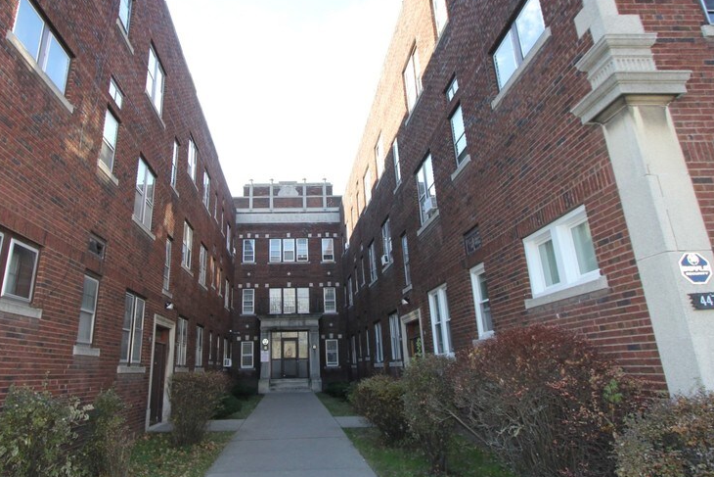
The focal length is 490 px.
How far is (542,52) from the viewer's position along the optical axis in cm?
716

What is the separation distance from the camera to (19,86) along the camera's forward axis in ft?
20.6

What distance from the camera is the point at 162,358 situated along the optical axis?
564 inches

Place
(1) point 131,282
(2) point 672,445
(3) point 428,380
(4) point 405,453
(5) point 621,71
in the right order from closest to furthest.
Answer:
(2) point 672,445
(5) point 621,71
(3) point 428,380
(4) point 405,453
(1) point 131,282

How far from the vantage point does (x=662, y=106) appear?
5686 millimetres

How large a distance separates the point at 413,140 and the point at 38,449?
11.9 meters

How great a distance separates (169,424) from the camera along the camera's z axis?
542 inches

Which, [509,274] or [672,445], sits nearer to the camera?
[672,445]

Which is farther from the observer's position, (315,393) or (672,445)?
(315,393)

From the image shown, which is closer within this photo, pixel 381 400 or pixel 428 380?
pixel 428 380

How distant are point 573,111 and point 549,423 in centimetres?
362

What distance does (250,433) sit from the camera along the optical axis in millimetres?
12488

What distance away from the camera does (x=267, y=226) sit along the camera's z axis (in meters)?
32.7

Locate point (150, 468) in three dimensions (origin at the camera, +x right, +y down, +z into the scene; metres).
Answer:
(-3.48, 3.81, 8.10)

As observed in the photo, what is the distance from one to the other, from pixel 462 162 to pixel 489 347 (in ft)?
18.3

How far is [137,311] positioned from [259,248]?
20151 mm

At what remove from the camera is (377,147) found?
20.4 meters

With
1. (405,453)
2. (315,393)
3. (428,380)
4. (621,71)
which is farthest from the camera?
(315,393)

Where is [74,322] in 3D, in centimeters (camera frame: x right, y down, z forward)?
(-505, 150, 829)

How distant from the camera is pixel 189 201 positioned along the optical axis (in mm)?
17502

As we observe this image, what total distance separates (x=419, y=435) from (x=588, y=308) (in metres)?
3.07

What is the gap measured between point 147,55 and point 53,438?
10.4 m

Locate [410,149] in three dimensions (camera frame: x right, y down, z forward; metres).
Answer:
(1.55, -2.73, 14.84)
